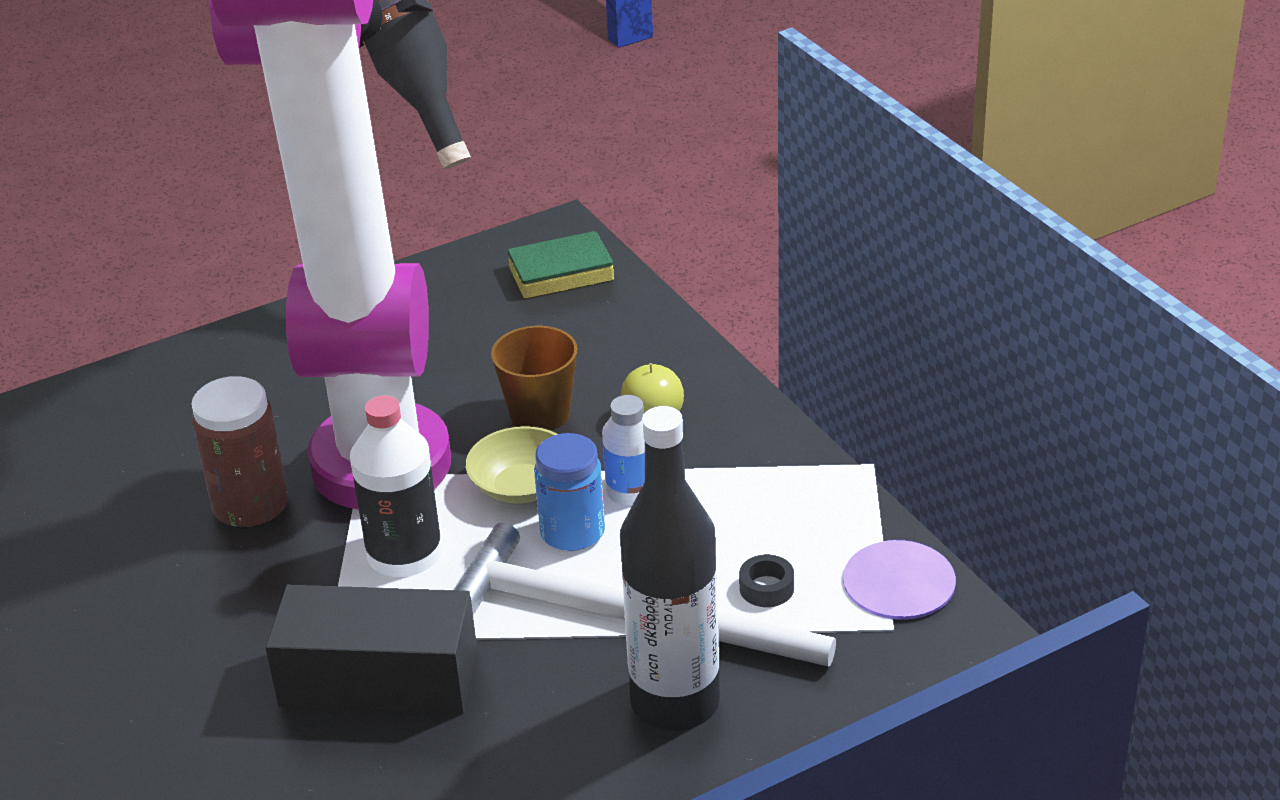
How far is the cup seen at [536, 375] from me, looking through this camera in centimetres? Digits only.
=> 196
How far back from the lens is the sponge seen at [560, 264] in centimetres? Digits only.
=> 220
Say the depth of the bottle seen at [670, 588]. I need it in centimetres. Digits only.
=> 159
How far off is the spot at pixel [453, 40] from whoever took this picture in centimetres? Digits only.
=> 441
